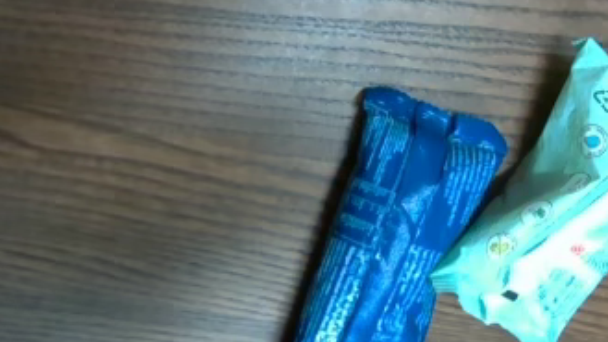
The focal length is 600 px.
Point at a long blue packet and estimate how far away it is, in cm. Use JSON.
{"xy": [431, 148], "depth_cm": 23.5}
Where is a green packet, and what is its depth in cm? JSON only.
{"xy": [607, 165], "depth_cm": 23.0}
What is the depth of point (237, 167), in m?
0.24
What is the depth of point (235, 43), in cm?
22.6
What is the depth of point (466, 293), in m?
0.25
